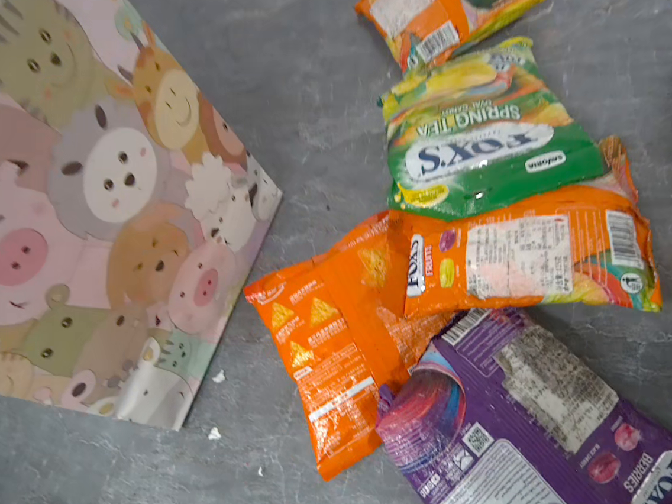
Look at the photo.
The horizontal direction the orange packet seen at (330,355) must move in the image to reach the purple packet seen at (526,425) is right.
Left/right direction to push the orange packet seen at (330,355) to the green packet seen at (483,147): right.
In image terms, the vertical direction the purple packet seen at (526,425) must move to reach the green packet seen at (483,147) is up.
